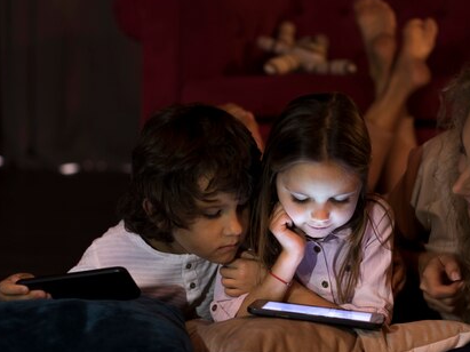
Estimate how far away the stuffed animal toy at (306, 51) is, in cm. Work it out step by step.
Edges: (263, 66), (356, 67)
True size ~ 30.2 cm
Apparent size = sqrt((356 - 263)**2 + (67 - 66)**2) = 93 px
Focal length ~ 1070 px
Distance from the camera = focal length * true size / apparent size = 1070 * 30.2 / 93 = 347.5 cm
